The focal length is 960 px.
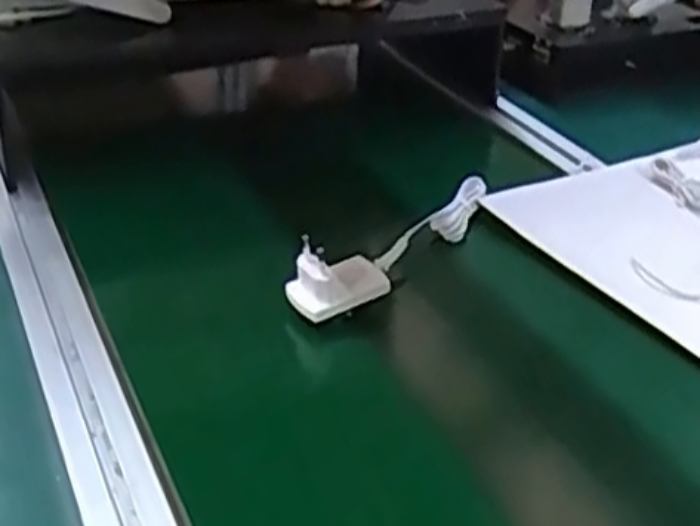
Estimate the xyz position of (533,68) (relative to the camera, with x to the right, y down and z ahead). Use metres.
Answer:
(0.190, -0.201, 0.987)

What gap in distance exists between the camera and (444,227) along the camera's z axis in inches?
28.44

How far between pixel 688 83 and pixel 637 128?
3.01 inches

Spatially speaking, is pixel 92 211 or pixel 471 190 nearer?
pixel 471 190

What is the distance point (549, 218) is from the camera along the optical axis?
28.89 inches

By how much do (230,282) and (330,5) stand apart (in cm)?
27.1

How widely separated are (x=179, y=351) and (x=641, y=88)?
54.3 cm

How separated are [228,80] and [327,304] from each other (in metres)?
0.935

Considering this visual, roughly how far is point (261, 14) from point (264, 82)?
741 millimetres

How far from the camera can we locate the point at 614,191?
773mm

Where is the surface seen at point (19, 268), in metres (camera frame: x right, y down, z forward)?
(-0.301, 0.005, 0.885)

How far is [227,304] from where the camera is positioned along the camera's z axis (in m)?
0.875

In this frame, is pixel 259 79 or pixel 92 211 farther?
pixel 259 79

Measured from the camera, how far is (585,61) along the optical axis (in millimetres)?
953

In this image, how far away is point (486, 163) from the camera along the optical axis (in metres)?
0.982

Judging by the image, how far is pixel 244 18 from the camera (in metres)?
0.881

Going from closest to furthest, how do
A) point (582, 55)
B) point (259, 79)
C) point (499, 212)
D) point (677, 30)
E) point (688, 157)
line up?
1. point (499, 212)
2. point (688, 157)
3. point (582, 55)
4. point (677, 30)
5. point (259, 79)

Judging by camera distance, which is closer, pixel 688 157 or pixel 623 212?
pixel 623 212

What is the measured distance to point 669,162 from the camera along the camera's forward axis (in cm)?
81.1

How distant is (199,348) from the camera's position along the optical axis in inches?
35.49

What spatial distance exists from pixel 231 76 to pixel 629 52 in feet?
2.248

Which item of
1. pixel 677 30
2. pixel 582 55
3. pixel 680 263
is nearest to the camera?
pixel 680 263

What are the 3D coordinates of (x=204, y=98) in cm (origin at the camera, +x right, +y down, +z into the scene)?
(-21.6, -24.5, 143.4)
